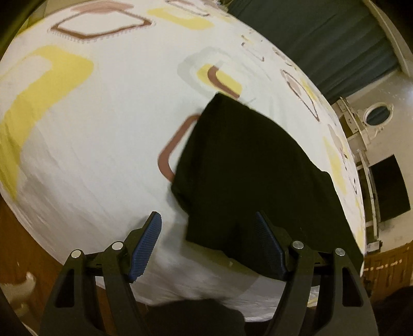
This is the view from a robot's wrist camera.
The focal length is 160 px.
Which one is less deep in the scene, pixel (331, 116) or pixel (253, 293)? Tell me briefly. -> It's pixel (253, 293).
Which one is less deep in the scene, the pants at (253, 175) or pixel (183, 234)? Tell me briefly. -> It's pixel (183, 234).
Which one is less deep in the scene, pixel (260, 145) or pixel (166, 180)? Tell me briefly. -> It's pixel (166, 180).
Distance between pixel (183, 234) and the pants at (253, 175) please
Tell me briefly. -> Just about 9.4 cm.
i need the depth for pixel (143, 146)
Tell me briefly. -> Depth: 13.7 cm.
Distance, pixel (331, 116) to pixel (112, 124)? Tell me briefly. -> About 135.1 cm apart.
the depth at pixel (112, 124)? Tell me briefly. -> Around 12.8 cm.
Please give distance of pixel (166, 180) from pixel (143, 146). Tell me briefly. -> roughly 3.9 cm
